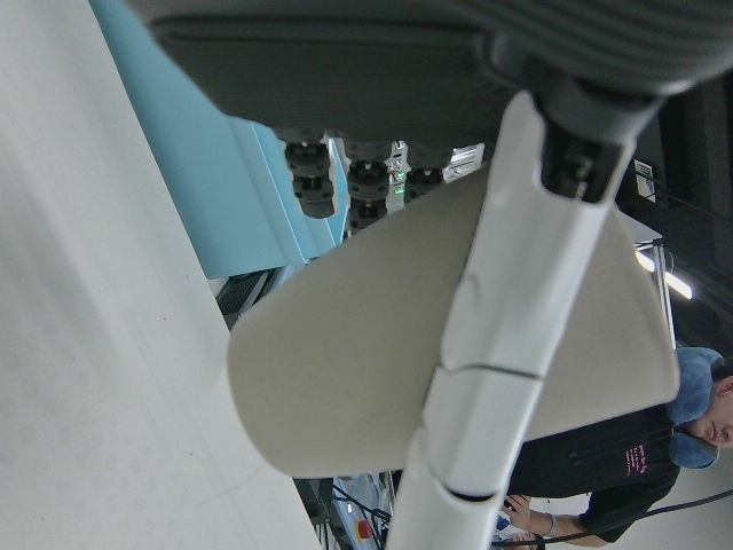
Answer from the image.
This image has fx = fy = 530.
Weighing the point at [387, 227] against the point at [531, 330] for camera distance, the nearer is the point at [531, 330].
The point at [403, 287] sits 11 cm from the camera.
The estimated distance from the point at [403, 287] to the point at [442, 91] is 4 cm.
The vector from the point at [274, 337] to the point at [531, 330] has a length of 6 cm.
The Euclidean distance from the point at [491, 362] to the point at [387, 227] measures 5 cm.
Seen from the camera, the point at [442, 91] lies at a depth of 8 cm.
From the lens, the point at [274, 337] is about 12 cm away.
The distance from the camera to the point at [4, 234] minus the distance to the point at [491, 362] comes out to 19 cm.
